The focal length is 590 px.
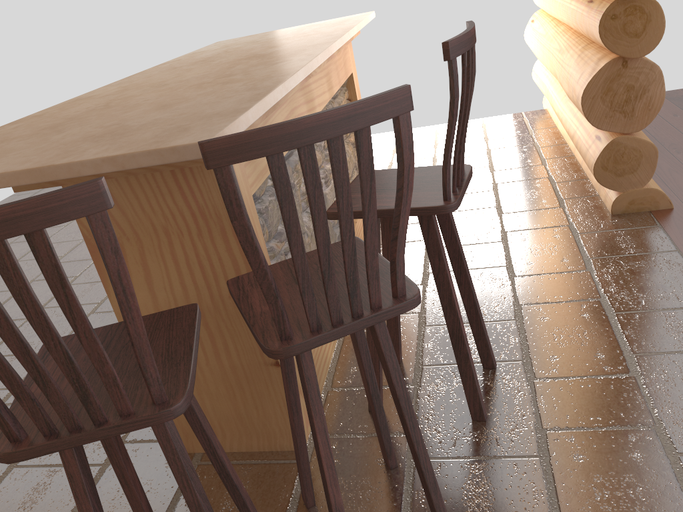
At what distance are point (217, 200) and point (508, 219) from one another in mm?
2322

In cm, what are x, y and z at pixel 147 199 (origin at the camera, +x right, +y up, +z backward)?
(-59, 17, -180)

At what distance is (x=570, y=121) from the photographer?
401 centimetres

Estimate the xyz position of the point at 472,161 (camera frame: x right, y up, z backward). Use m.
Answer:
(1.05, 0.75, -4.72)

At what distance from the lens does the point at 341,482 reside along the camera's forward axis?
200 cm

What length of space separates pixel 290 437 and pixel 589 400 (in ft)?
3.56

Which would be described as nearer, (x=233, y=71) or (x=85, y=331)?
(x=85, y=331)

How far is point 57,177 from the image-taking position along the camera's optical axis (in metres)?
1.41

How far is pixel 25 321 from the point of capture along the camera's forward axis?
12.0 feet

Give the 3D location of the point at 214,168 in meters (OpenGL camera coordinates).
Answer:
(-0.22, 0.15, -1.02)

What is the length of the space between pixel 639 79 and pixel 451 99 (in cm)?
197

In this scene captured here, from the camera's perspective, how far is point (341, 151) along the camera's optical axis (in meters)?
1.07

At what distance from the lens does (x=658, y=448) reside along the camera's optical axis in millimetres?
1878

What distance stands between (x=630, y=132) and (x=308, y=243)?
1.90 m

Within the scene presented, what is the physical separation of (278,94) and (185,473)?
1115mm

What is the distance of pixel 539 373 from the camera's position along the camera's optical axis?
7.56ft

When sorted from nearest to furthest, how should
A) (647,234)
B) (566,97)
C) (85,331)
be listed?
(85,331) → (647,234) → (566,97)

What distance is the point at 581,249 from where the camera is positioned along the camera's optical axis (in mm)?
3121

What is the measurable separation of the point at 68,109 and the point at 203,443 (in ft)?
5.03

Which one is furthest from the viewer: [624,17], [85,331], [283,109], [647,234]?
[647,234]

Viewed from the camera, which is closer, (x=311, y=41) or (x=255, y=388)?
(x=255, y=388)

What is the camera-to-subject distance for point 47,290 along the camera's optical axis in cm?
403
